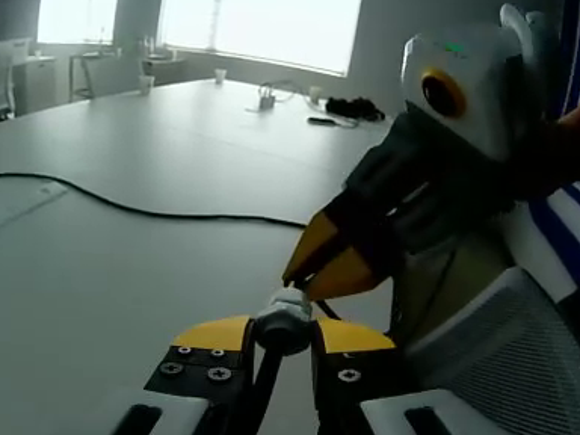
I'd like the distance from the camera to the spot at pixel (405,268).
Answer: 169 millimeters.
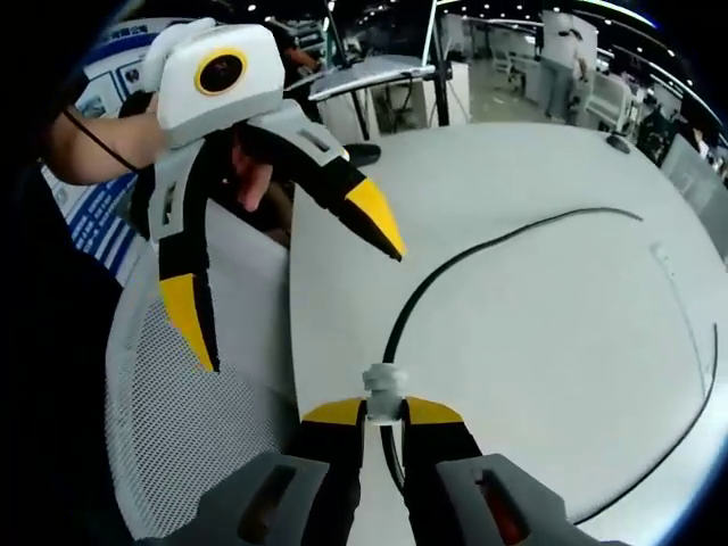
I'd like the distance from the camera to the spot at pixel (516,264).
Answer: 239 millimeters.
